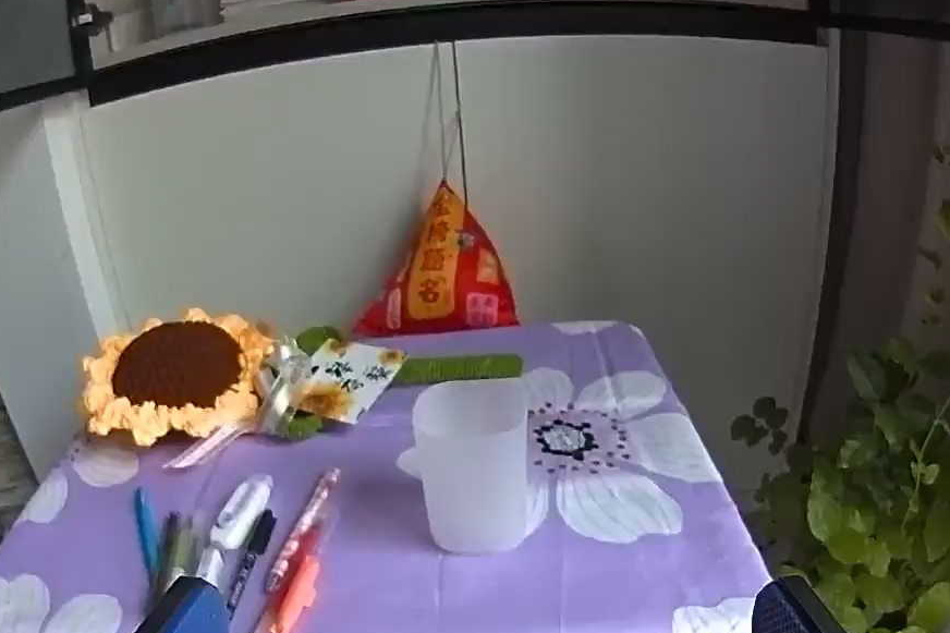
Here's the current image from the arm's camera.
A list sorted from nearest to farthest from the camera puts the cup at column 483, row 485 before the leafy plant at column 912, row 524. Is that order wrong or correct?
correct
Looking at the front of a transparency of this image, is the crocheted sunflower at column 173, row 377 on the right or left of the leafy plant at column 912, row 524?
left
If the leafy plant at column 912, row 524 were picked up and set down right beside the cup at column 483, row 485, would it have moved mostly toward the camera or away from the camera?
toward the camera
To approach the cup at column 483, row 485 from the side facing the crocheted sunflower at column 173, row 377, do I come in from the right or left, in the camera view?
left
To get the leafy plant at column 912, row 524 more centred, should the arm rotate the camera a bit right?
yes
